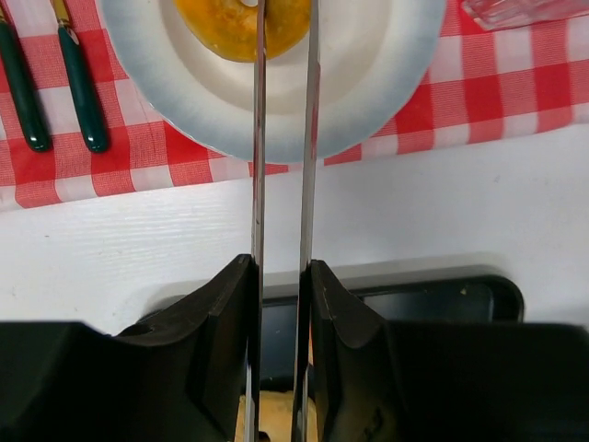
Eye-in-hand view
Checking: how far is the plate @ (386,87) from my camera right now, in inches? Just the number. 9
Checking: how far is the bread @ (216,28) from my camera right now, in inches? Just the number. 7
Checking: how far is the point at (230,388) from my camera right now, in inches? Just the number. 4
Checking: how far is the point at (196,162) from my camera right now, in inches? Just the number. 10
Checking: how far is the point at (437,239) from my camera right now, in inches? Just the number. 12
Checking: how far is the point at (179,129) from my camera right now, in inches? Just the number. 9
